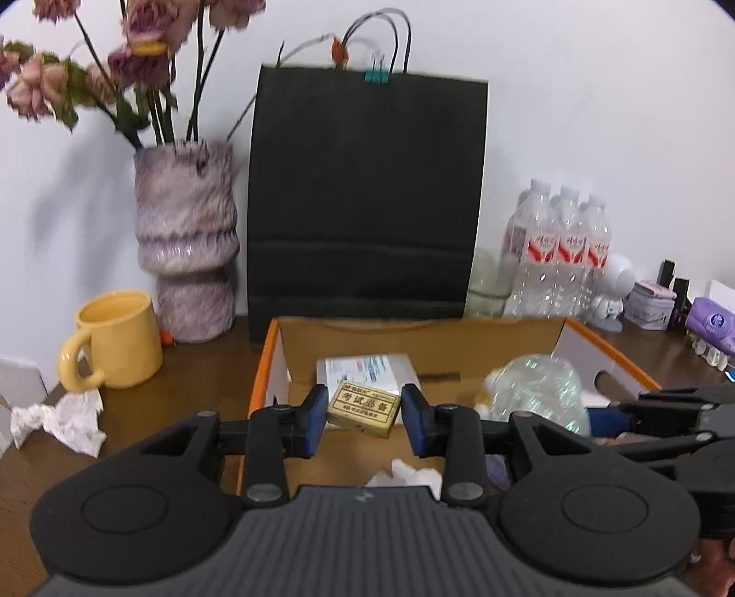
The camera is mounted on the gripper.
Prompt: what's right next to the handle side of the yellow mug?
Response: a crumpled white tissue is lying next to it.

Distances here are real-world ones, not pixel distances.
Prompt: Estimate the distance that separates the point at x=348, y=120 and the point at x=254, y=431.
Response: About 33.0 cm.

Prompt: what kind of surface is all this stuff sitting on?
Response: it's sitting on a dark brown tabletop that looks like wood.

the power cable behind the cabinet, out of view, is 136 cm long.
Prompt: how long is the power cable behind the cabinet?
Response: 136 cm

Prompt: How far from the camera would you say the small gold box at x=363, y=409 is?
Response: 13.6 cm, roughly.

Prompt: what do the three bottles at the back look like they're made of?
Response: they look like they're made of clear plastic.

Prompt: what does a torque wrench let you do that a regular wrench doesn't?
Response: it lets you tighten a bolt to a specific torque so you don't over- or under-tighten it.

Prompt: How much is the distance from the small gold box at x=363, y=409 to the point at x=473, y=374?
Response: My estimate is 25.8 cm.

